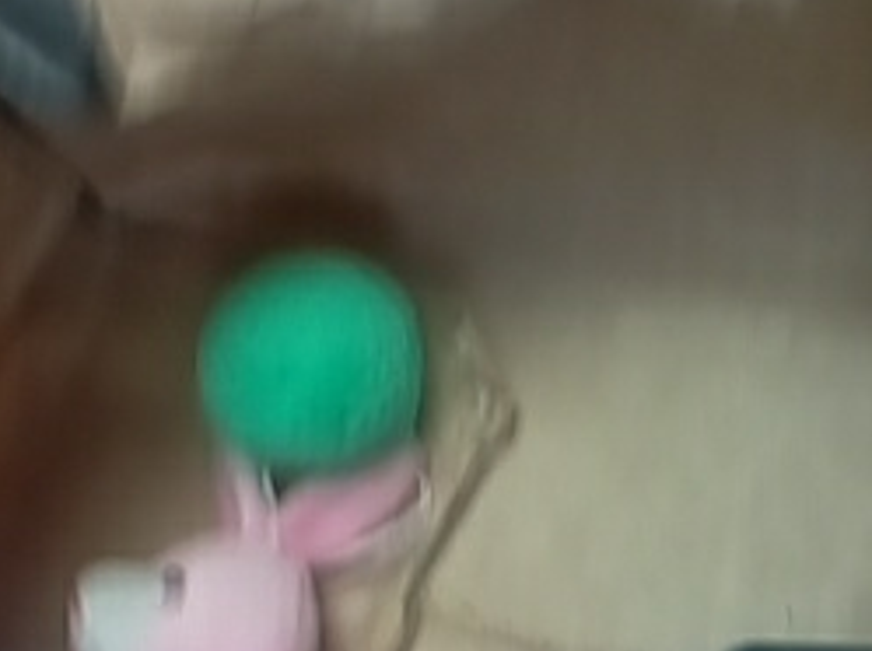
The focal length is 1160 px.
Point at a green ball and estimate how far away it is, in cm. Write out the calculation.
Pixel: (309, 362)
Endpoints: (201, 362), (421, 362)
Apparent span = 421 - 201 = 220 px
True span: about 3.7 cm
Distance from the camera = focal length * true span / apparent span = 1160 * 3.7 / 220 = 19.5 cm
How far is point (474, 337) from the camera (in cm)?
21.0
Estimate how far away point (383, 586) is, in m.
0.207
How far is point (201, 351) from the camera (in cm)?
23.6
